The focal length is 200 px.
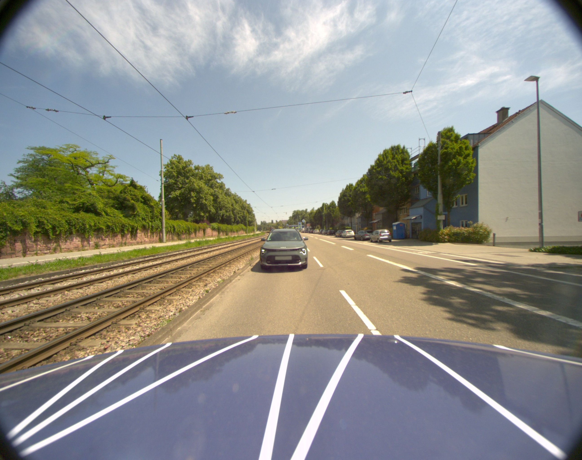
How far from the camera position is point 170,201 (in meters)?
38.8

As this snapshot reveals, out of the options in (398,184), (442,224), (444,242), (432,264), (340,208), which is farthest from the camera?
(340,208)

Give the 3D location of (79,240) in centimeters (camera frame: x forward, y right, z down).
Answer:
(1395, -1454, 59)

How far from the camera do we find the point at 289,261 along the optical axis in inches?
278

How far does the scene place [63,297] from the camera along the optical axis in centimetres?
546

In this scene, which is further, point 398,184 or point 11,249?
point 398,184

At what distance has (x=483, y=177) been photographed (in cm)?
1945

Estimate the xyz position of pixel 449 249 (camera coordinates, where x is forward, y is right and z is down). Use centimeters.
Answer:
(1528, 1180, 132)

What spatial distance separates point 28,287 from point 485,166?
30.8m

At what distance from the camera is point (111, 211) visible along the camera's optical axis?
1694cm

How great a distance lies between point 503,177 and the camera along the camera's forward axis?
19455 mm

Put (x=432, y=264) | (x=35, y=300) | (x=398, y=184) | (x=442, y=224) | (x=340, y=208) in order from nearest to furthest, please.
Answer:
(x=35, y=300) < (x=432, y=264) < (x=442, y=224) < (x=398, y=184) < (x=340, y=208)

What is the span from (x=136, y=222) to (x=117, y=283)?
14.7 m

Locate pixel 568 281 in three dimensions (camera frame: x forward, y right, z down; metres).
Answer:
(6.32, 8.54, 1.51)

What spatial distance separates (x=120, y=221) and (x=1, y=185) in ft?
232

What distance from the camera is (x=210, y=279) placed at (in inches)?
287

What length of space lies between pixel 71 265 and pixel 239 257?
23.3 feet

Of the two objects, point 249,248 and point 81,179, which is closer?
point 249,248

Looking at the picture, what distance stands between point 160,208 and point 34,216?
12.3 meters

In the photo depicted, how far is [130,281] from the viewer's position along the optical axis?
7.24 meters

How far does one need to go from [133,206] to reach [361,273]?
20672 millimetres

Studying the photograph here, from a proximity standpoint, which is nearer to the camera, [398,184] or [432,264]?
[432,264]

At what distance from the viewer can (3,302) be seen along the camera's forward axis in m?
5.34
